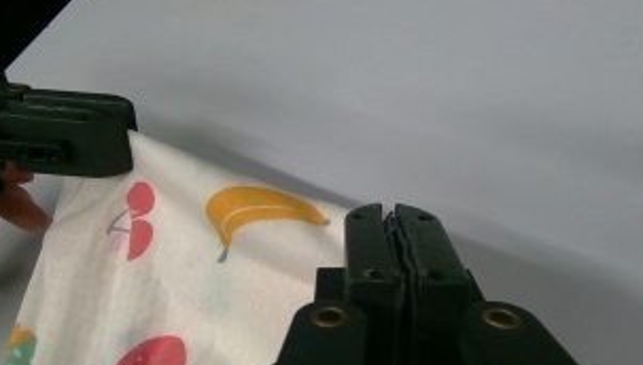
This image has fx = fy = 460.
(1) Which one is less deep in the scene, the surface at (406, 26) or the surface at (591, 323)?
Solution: The surface at (591, 323)
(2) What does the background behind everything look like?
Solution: It is a plain, light grey surface with some soft shadows.
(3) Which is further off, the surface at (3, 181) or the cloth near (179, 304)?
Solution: The surface at (3, 181)
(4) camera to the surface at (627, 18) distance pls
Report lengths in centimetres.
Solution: Roughly 16.4 centimetres
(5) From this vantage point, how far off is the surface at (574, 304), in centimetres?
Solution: Roughly 12.1 centimetres
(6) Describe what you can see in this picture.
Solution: A white fabric printed with colourful fruit, including a banana and cherries, is held at a corner by a black gripper on the left, with another black gripper's jaws in the foreground and a bit of someone's fingers at the left edge.
